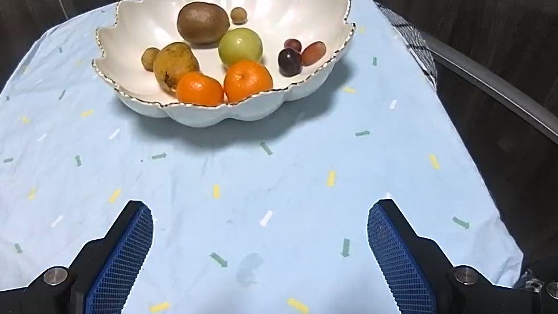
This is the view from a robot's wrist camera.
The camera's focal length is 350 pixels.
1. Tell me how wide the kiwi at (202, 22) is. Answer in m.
around 0.063 metres
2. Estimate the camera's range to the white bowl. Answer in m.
around 0.439 metres
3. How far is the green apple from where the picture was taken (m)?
around 0.351 metres
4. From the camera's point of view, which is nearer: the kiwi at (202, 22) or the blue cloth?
the blue cloth
